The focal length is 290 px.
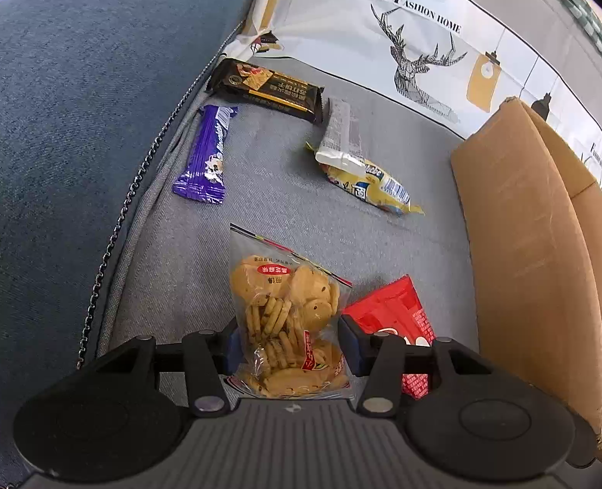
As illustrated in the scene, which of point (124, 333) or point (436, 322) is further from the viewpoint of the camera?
point (436, 322)

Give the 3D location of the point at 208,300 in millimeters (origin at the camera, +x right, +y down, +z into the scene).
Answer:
(-59, 36, 174)

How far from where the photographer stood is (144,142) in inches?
6.17

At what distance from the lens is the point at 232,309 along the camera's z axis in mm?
177

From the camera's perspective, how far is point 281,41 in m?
0.355

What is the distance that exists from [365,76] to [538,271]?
341 mm

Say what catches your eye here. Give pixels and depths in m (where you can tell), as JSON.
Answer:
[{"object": "clear cookie bag", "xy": [286, 314]}, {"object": "yellow packet", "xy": [374, 183], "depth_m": 0.241}]

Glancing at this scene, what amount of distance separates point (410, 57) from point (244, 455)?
1.764 ft

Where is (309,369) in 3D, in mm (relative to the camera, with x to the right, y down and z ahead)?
(4, 60, 128)

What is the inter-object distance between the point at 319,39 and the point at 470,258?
38.4cm

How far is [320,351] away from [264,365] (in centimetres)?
2.8

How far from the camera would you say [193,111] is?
0.237m

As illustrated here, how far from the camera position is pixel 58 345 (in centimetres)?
8.8

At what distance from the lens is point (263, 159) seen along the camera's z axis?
9.47 inches

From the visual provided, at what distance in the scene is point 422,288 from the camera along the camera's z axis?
0.760 ft

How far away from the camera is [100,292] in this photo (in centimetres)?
13.1

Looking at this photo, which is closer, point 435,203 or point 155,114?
point 155,114

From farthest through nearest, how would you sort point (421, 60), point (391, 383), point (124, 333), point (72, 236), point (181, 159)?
point (421, 60), point (181, 159), point (124, 333), point (72, 236), point (391, 383)
